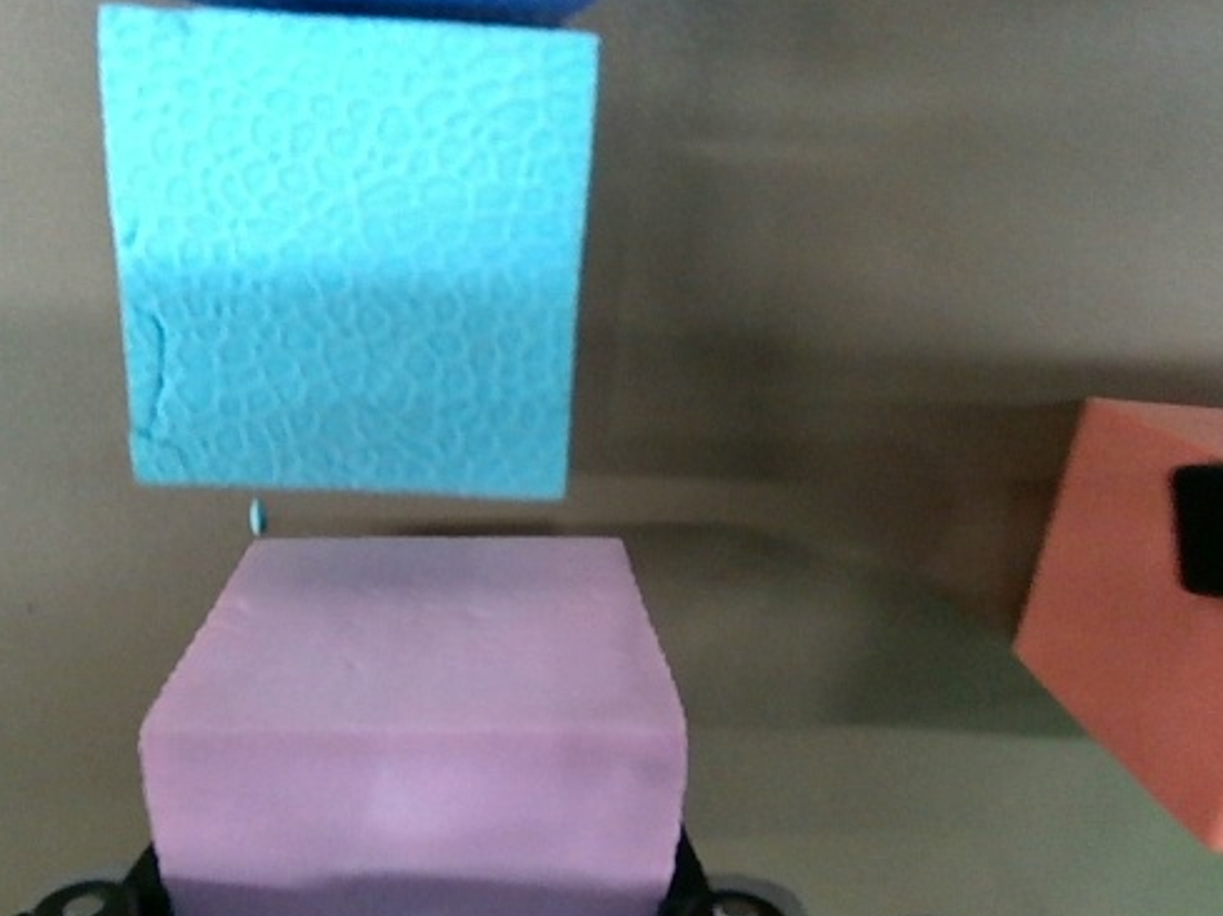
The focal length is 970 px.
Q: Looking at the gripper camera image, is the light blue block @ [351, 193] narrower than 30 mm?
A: No.
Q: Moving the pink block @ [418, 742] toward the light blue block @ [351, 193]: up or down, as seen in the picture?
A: up
